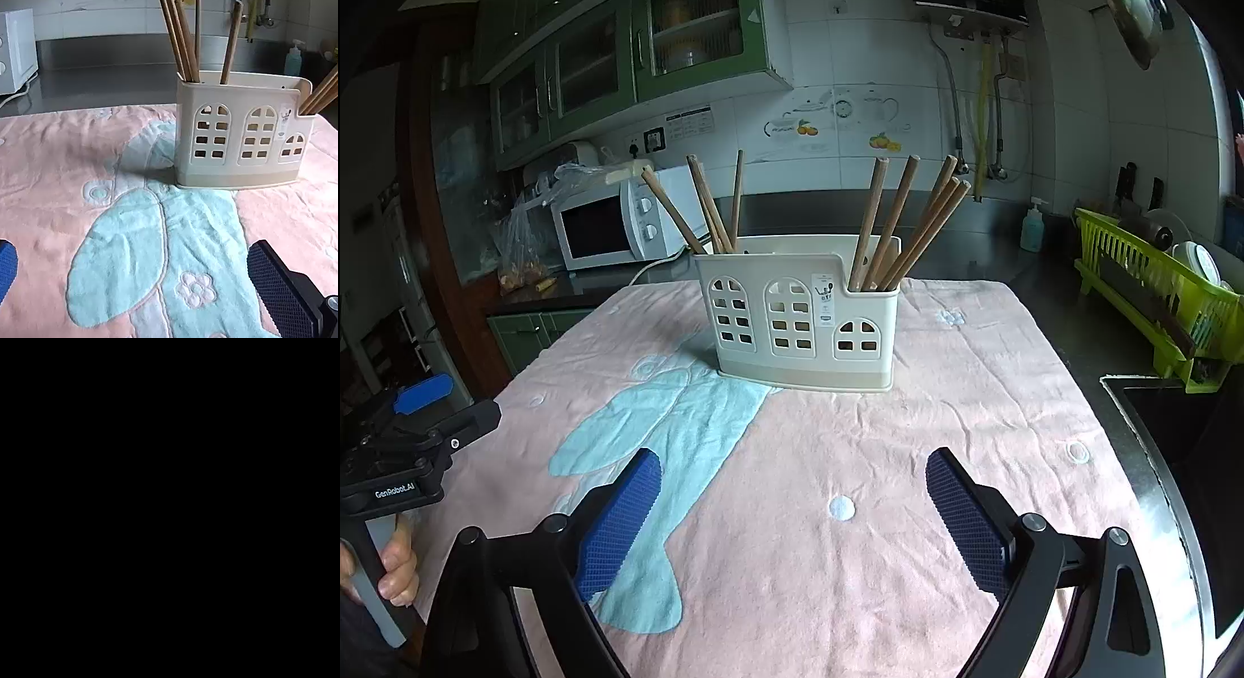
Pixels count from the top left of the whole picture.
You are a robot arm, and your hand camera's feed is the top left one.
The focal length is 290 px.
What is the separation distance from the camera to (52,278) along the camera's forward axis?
0.247 meters

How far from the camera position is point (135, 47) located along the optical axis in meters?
1.054

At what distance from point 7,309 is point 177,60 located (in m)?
0.311

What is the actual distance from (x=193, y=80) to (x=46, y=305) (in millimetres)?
283

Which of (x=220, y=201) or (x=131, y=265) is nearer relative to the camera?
(x=131, y=265)

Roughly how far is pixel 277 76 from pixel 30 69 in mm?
800

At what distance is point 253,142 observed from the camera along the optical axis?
0.354 meters

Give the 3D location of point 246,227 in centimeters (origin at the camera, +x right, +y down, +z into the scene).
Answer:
(9.2, 6.9, 32.7)

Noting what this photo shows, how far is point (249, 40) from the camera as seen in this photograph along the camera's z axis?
1131 mm

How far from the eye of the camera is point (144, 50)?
1.068m

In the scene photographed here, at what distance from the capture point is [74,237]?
295 millimetres

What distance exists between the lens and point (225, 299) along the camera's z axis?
0.245 meters

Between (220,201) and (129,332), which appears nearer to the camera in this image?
(129,332)

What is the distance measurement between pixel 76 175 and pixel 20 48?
0.594m

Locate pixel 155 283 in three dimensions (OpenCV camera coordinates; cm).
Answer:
(-1.1, 10.9, 25.8)

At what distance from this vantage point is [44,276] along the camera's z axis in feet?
0.809

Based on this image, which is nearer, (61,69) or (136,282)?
(136,282)

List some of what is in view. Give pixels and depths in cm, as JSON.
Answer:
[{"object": "pink towel", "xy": [37, 186], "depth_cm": 36.3}, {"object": "cream utensil holder", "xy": [244, 136], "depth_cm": 34.5}]
